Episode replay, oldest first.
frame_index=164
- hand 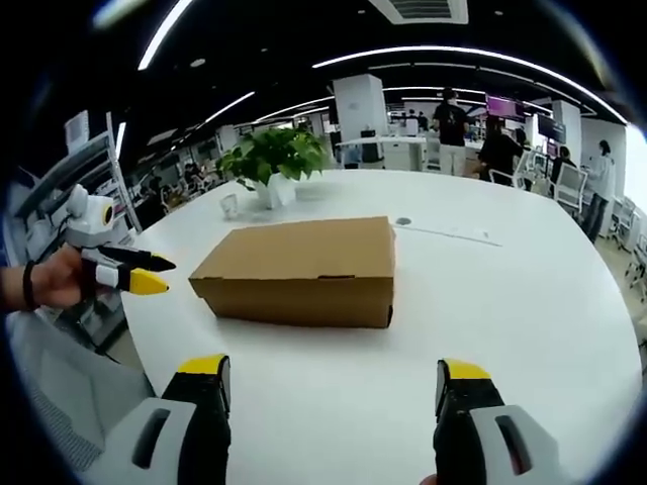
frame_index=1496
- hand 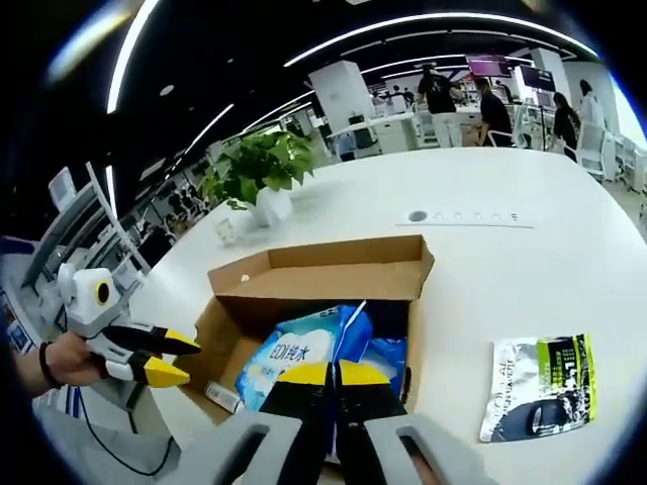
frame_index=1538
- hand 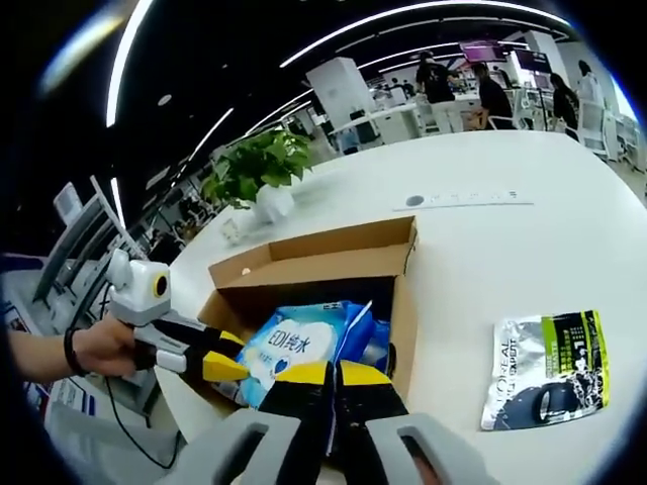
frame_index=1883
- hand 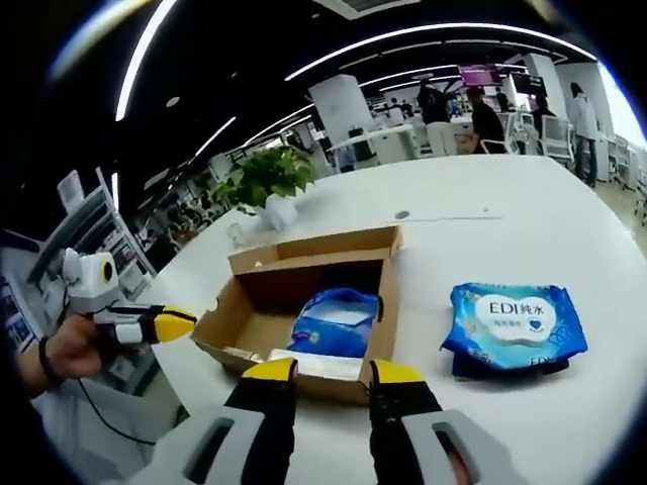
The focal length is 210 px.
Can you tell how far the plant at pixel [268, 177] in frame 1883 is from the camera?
632 millimeters.
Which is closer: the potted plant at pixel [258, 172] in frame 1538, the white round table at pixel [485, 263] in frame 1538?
The white round table is in front.
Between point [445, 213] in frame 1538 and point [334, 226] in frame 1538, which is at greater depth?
That would be point [334, 226] in frame 1538.
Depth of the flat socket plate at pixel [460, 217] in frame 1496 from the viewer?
364 millimeters, roughly.
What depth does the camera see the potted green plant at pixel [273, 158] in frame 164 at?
The camera is 590 millimeters from the potted green plant at pixel [273, 158] in frame 164.
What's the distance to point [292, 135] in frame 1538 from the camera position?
Roughly 583 millimeters from the viewpoint.
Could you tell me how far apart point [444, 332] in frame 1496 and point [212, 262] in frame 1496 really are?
It's about 702 millimeters.
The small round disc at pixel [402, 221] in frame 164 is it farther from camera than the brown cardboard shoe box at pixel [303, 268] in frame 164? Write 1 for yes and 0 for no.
1
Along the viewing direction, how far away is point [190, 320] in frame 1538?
It's roughly 224 millimeters from the lens.
